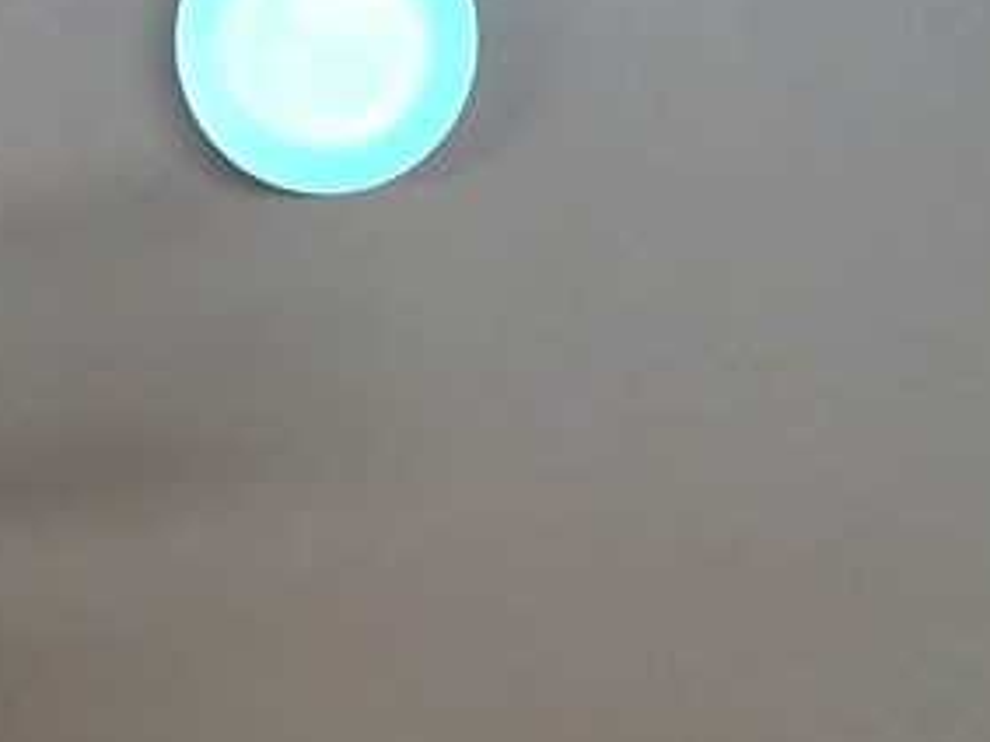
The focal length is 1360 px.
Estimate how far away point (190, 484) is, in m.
0.63
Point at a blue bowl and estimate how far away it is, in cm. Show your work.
Location: (330, 43)
Endpoints: (173, 40), (477, 40)
Size in the image = 477 − 173 = 304 px
Real size ≈ 12.5 cm
Distance = focal length × real size ÷ size in the image = 1360 × 12.5 ÷ 304 = 55.9 cm
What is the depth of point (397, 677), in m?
0.66
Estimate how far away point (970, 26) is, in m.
0.58
